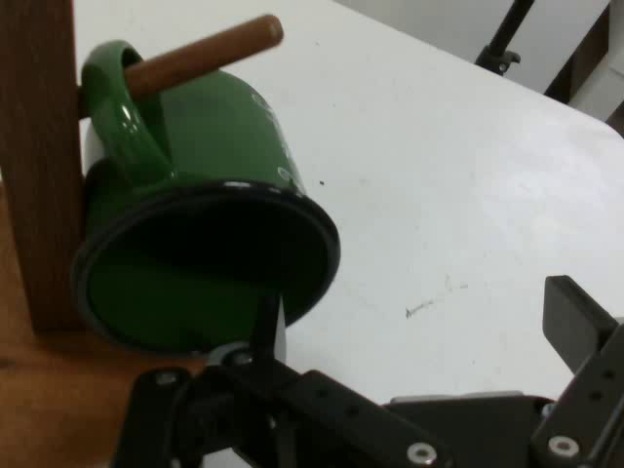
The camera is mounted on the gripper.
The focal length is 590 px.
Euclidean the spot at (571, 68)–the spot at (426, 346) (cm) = 112.2
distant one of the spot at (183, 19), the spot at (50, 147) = spot at (183, 19)
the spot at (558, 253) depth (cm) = 39.7
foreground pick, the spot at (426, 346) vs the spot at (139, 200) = spot at (139, 200)
